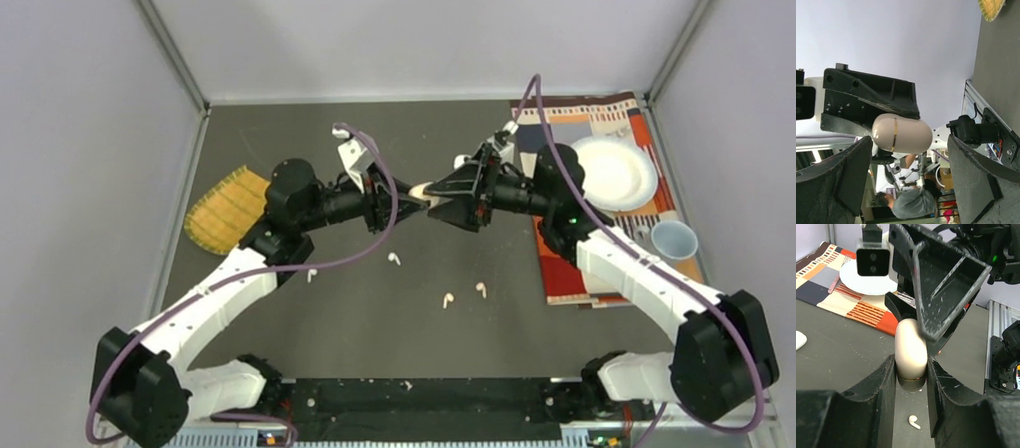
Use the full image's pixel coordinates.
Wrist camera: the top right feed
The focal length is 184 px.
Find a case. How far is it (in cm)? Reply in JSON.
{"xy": [901, 132], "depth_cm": 12.6}
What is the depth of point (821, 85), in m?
0.23
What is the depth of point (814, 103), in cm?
22.6
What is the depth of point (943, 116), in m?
0.88
